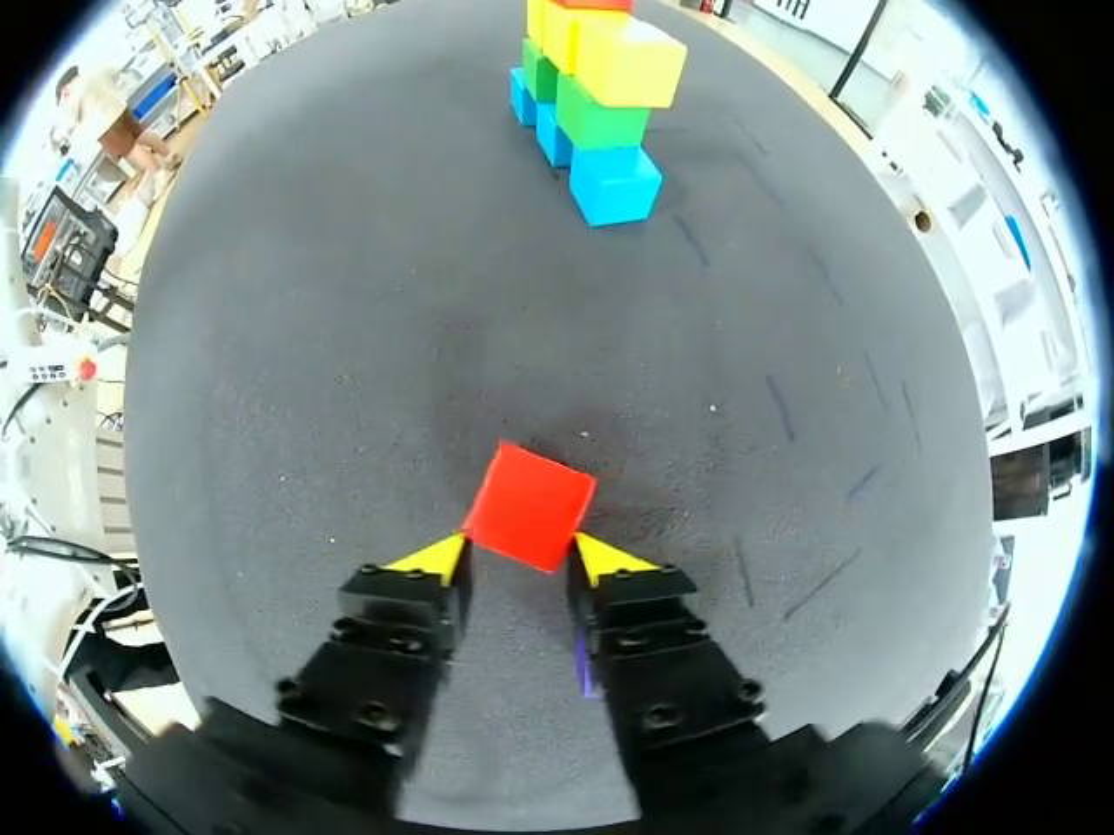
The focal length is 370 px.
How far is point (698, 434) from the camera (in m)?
0.134
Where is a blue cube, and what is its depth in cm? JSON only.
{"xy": [617, 181], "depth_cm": 12.8}
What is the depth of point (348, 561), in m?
0.125
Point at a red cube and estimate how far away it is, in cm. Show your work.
Pixel: (531, 500)
Edges: (480, 488), (576, 528)
Size in pixels = sqrt((576 - 480)^2 + (528 - 488)^2) = 104 px
Real size: about 2.8 cm
Depth = focal length * real size / size in pixels = 370 * 2.8 / 104 = 10.0 cm
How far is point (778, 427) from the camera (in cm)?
13.4
